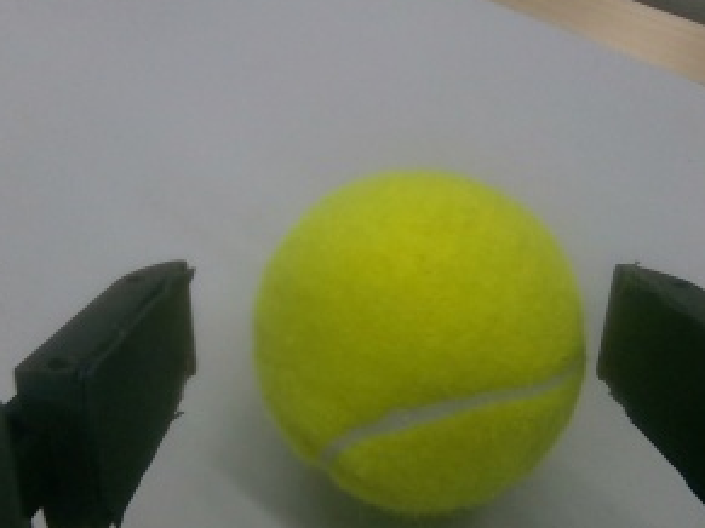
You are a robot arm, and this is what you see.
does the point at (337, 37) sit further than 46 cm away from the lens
No.
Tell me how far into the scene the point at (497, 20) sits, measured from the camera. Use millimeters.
About 249 mm.
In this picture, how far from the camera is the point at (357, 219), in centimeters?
About 9.4 cm.
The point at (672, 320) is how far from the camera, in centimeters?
About 8.1 cm.
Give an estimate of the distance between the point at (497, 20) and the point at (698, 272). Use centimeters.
About 14.9 cm.
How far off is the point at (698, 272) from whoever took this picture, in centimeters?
About 17.1 cm.
